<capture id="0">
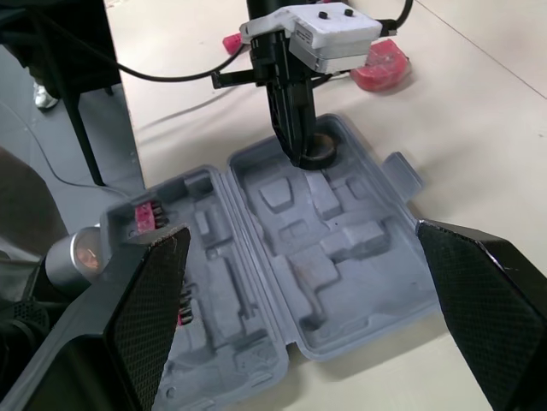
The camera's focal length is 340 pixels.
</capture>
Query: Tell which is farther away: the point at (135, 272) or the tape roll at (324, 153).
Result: the tape roll at (324, 153)
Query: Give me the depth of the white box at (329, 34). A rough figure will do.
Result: 19 centimeters
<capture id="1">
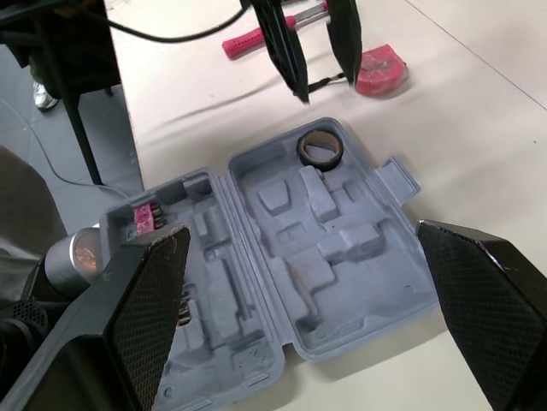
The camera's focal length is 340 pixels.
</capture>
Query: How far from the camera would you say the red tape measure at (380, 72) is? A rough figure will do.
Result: 36 centimeters
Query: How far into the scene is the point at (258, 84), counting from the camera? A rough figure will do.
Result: 41 centimeters
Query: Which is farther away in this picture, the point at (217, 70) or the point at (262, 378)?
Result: the point at (217, 70)
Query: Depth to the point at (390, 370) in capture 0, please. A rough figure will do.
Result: 22 centimeters
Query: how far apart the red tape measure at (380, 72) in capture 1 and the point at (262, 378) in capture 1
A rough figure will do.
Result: 32 centimeters
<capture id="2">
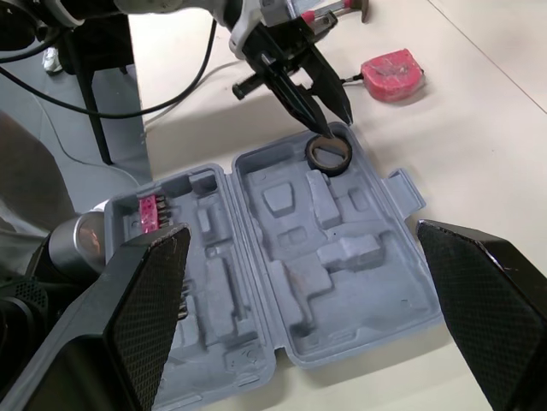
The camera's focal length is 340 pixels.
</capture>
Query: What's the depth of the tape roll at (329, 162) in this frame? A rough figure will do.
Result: 32 centimeters
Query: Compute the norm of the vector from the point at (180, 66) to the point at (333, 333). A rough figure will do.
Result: 38 centimeters
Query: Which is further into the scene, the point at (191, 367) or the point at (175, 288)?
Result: the point at (191, 367)
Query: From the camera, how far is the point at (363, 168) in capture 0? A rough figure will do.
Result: 30 centimeters
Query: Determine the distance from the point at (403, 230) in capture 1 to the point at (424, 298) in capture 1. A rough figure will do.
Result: 5 centimeters
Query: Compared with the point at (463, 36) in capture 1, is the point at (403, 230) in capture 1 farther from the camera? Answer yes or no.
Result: no
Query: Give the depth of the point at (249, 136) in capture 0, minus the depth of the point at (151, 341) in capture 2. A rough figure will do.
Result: 29 centimeters
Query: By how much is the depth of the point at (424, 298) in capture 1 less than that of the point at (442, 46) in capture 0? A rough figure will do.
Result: 14 centimeters
